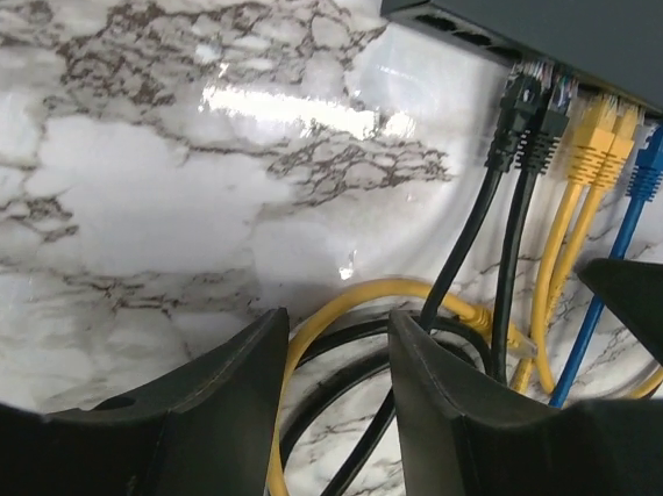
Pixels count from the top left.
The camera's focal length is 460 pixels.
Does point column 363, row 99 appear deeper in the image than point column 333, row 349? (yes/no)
no

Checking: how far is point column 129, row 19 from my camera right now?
Around 11 centimetres.

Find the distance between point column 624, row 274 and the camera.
Its depth is about 20 centimetres.

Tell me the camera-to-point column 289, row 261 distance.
It's about 15 centimetres away.

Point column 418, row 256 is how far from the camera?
Close to 17 centimetres.

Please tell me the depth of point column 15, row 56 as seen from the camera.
It's 11 centimetres away.

